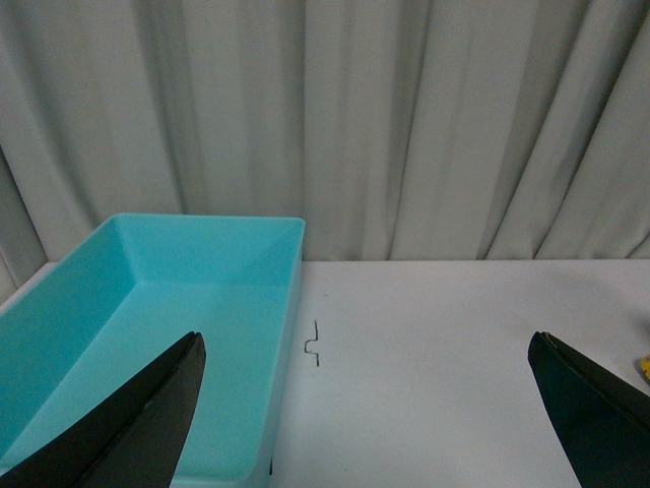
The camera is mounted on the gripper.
shallower of the surface at column 24, row 170 and the surface at column 166, row 471: the surface at column 166, row 471
the surface at column 126, row 140 depth estimate: 48.4 centimetres
farther item, the surface at column 314, row 458 vs the surface at column 519, row 208: the surface at column 519, row 208
the surface at column 545, row 61 z distance from camera: 45.3 centimetres
